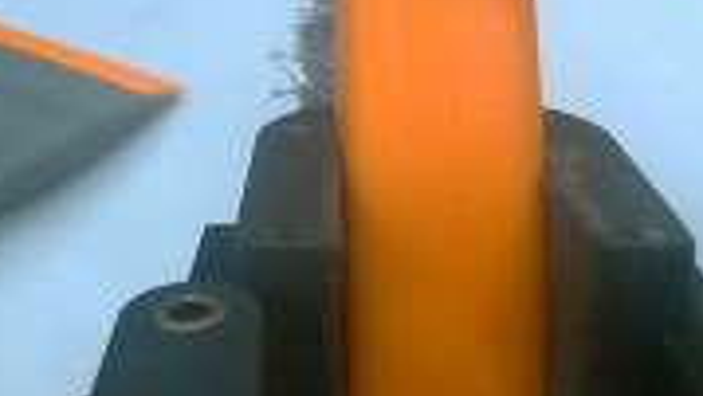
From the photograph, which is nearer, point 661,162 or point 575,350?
point 575,350

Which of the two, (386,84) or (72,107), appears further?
(72,107)

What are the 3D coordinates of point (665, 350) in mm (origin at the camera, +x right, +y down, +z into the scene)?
(29, 14, 78)

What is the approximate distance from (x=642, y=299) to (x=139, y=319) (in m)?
0.044

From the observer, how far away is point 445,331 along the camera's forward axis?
86 millimetres

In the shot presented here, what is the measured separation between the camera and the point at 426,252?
0.282ft

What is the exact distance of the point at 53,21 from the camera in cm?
44.1

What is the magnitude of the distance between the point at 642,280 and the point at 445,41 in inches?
1.12

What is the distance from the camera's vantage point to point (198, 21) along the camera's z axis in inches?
16.44

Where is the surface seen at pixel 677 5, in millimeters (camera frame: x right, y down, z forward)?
(140, -83, 363)

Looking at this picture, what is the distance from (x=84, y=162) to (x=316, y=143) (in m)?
0.281

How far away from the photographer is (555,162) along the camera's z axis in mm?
92

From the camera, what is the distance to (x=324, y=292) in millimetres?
78

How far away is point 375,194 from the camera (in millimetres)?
87

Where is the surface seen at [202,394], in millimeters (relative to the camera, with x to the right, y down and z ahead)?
(-11, 14, 63)

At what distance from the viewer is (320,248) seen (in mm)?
77

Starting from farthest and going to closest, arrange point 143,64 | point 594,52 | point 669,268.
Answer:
1. point 143,64
2. point 594,52
3. point 669,268

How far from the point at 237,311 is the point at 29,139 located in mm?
328

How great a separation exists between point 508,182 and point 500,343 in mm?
16

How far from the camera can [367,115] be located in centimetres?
8.7

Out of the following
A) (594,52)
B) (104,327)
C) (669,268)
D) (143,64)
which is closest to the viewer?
(669,268)

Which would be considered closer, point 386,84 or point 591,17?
point 386,84
